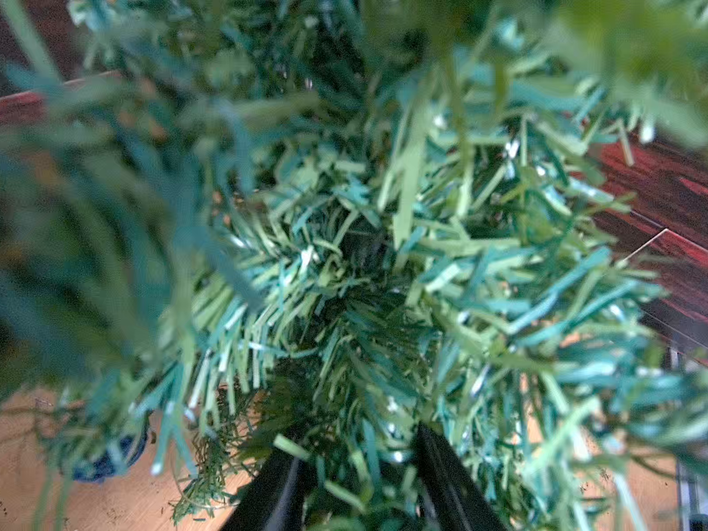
Q1. closer one? the surface at 51,515 / the surface at 695,280
A1. The surface at 51,515

Q2. Work out which of the surface at 684,203 and the surface at 31,492 is closer to the camera.
A2. The surface at 31,492

Q3. Give me the direct distance from the surface at 679,378 to the surface at 31,492. [cm]
A3. 39.3 cm

Q4. Please tell me whether the surface at 18,482 or the surface at 679,378 is farther from the camera.
A4. The surface at 18,482

Q5. Would the surface at 679,189 be more than 17 cm from the camera in this shot? True or false?
A5. True

Q6. Please compute the straight-line distance between the surface at 51,515 and the surface at 684,203. [cm]
A6. 67.0 cm

